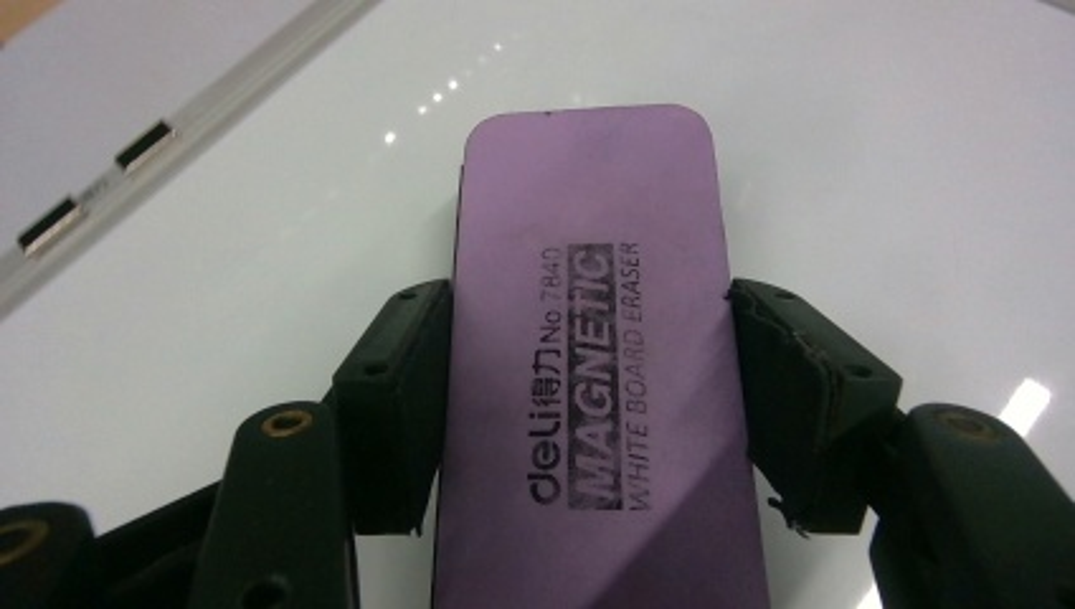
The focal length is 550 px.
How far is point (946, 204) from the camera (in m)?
0.129
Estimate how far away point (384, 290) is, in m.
0.139
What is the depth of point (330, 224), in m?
0.148
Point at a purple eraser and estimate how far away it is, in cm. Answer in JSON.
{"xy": [599, 513], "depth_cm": 7.8}
